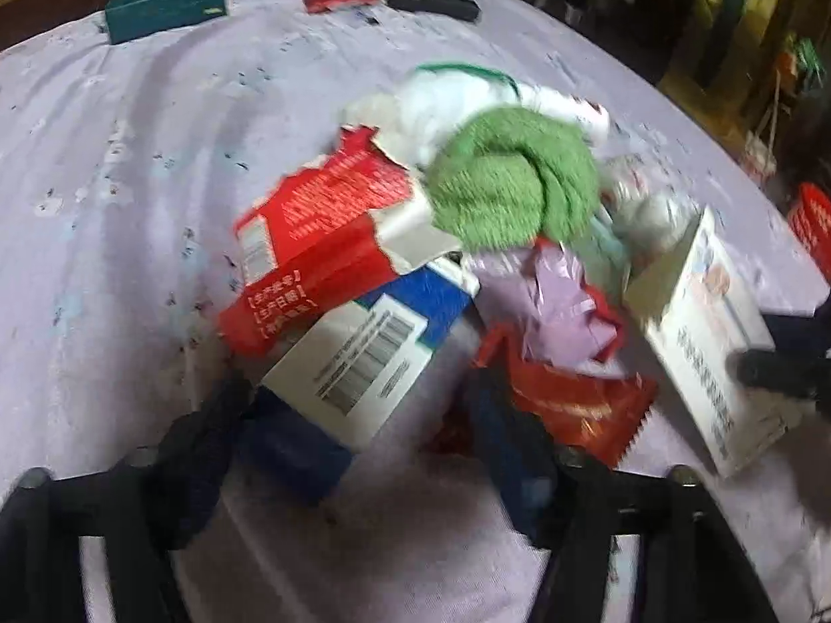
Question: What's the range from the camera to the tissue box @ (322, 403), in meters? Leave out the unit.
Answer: 0.110

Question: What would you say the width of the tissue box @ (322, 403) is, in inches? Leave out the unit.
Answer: 1.3

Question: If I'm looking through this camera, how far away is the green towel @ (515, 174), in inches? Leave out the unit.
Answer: 5.3

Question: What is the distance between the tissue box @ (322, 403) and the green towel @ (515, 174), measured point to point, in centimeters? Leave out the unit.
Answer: 9.9

